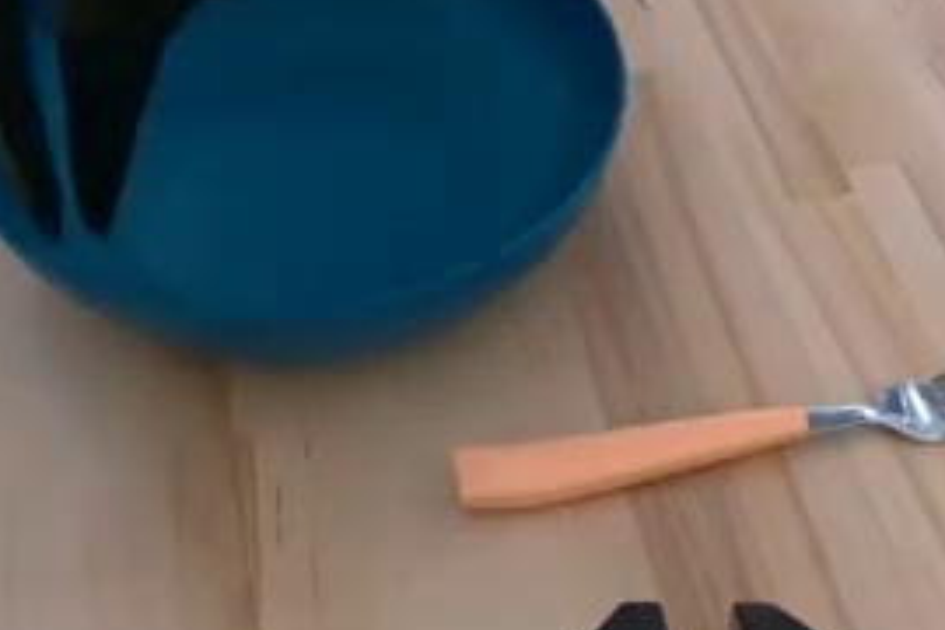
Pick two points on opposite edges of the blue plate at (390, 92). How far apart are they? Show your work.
Actual span: about 19.9 cm
Opposite edges: (47, 275), (596, 4)
Span in the image = sqrt((596 - 47)^2 + (275 - 4)^2) = 612 px
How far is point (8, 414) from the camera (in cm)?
34.3
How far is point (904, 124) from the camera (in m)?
0.45
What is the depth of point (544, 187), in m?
0.38
